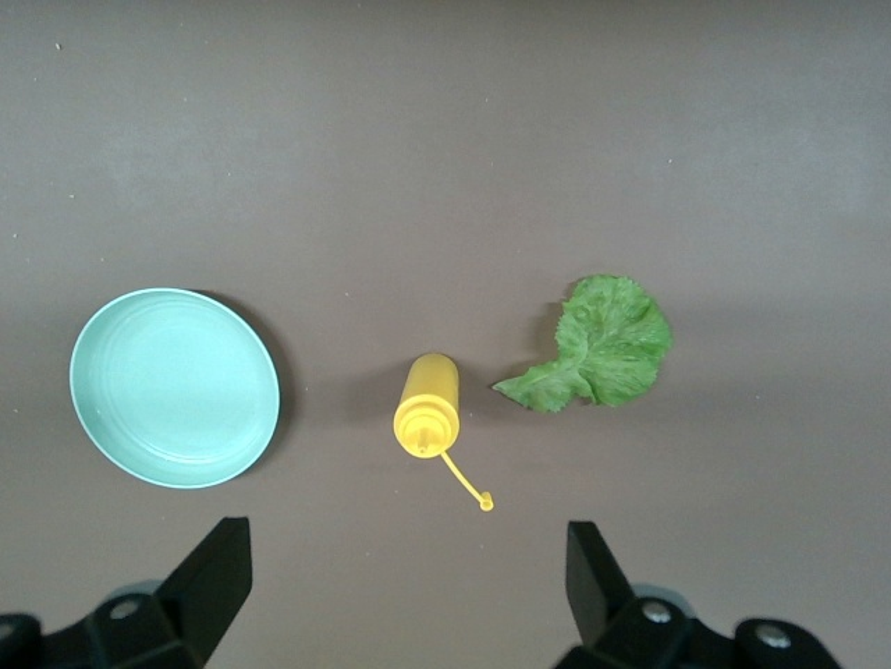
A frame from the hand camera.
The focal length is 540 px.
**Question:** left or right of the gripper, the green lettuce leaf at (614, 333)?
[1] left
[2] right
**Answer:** 2

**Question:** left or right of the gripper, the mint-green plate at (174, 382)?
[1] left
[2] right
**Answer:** 1

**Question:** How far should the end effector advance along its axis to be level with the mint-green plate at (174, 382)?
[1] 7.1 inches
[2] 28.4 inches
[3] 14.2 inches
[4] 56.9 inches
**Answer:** 3

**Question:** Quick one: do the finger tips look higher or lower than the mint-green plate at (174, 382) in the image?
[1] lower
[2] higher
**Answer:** 1

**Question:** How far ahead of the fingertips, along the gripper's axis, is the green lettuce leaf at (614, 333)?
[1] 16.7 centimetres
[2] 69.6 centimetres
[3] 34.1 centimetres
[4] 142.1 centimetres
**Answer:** 3

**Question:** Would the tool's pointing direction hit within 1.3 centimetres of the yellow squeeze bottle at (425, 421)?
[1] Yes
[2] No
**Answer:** 2

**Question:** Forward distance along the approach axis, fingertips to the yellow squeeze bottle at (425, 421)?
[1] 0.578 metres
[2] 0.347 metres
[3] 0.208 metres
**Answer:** 3

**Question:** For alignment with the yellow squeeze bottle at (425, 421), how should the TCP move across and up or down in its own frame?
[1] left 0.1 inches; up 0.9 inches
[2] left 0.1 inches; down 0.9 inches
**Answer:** 2

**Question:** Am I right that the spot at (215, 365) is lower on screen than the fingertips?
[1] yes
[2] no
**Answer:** 2

